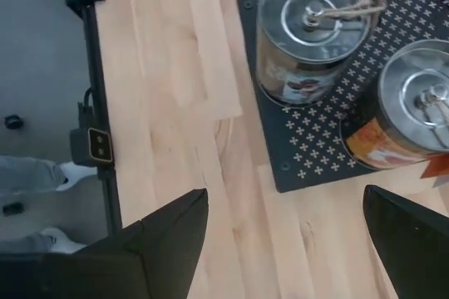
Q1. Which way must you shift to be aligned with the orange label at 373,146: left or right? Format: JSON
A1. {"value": "right"}

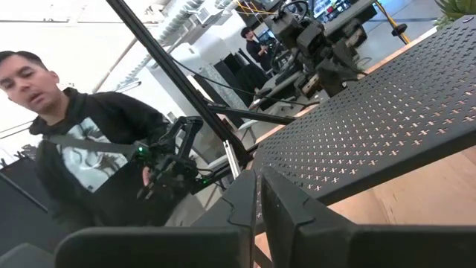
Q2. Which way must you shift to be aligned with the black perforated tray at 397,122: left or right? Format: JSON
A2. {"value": "right"}

